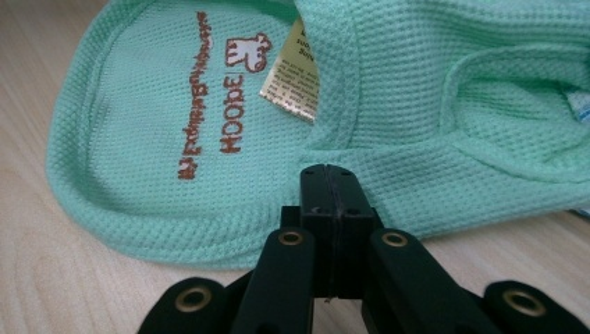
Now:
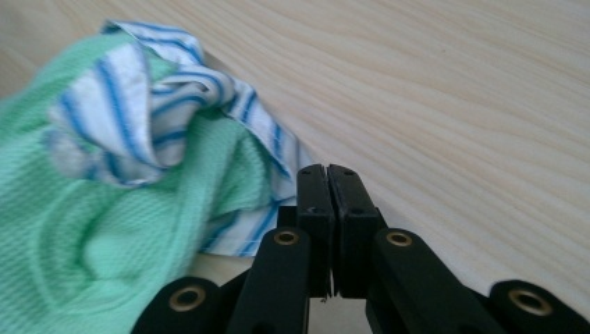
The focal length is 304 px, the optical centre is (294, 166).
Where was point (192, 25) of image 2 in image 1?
out of view
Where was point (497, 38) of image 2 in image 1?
out of view
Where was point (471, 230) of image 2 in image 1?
out of view
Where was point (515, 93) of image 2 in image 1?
out of view
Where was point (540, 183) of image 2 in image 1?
out of view
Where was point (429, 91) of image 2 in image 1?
out of view
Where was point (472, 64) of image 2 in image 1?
out of view
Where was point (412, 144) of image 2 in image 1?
out of view
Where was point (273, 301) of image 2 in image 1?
on the gripper
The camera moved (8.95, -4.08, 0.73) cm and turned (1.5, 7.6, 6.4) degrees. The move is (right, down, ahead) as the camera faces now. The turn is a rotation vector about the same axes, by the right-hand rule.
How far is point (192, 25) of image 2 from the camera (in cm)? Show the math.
In image 1: out of view, so can't triangulate
Depth ≈ 18.6 cm
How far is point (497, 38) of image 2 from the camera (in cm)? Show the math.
In image 1: out of view, so can't triangulate
Depth ≈ 17.8 cm
